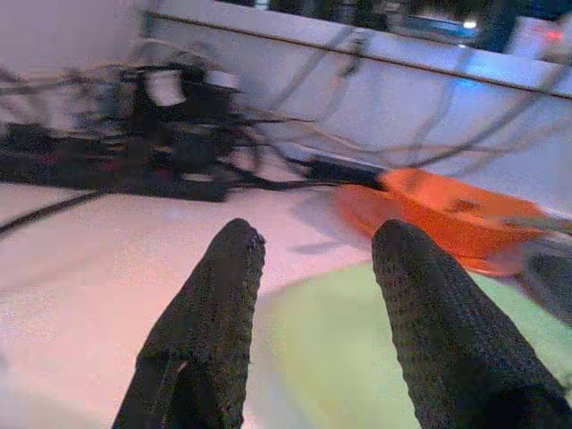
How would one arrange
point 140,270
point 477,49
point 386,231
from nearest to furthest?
point 386,231 → point 140,270 → point 477,49

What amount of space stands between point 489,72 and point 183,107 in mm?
443

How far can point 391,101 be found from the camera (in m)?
0.562

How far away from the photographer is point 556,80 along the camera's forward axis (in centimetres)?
49.1

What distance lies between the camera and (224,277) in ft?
0.243

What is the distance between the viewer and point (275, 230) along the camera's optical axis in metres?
0.356

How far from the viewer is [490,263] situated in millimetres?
371

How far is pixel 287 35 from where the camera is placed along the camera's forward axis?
1.887 ft

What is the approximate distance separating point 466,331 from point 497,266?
361mm

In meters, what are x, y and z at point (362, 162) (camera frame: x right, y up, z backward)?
(0.113, 0.084, -0.563)

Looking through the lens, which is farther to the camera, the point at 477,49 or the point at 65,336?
the point at 477,49

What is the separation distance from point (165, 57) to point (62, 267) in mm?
493

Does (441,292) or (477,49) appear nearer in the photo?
(441,292)

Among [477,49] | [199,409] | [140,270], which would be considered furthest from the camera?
[477,49]

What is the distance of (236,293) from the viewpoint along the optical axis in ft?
0.237

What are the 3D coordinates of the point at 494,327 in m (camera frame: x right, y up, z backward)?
(0.035, -0.019, -0.061)

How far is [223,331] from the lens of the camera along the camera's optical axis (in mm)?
64

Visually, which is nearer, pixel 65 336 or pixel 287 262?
pixel 65 336

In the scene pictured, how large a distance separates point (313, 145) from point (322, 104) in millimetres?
68

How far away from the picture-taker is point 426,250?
7.9 cm

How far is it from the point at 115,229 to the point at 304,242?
16.4 cm

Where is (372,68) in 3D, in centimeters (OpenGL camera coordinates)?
(12.8, 22.9, -55.8)

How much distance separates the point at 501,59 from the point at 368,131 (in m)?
0.206
